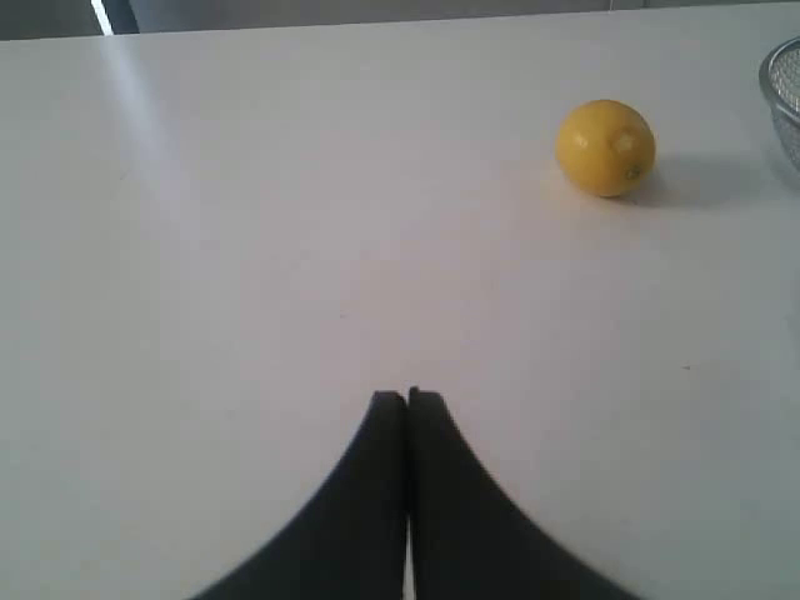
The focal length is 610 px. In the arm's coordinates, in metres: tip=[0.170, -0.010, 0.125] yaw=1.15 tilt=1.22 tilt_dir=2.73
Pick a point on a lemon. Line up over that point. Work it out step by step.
Lemon: at (606, 143)
Spot straight below the gripper: below the image
Error right in the image ~ 0.123 m
Error up in the image ~ 0.268 m
Image right, in the arm's axes = (cos(yaw), sin(yaw)) = (cos(1.15), sin(1.15)) = (0.408, 0.913)
Image up, in the arm's axes = (-sin(yaw), cos(yaw)) = (-0.913, 0.408)
Move = error right * image right + error up * image up = 0.123 * (0.408, 0.913) + 0.268 * (-0.913, 0.408) = (-0.195, 0.222) m
New position = tip + move = (0.170, -0.010) + (-0.195, 0.222) = (-0.025, 0.212) m
Length of the move = sqrt((-0.195)**2 + 0.222**2) = 0.295 m
Already lined up (within 0.02 m)? 0.295 >= 0.02, so no
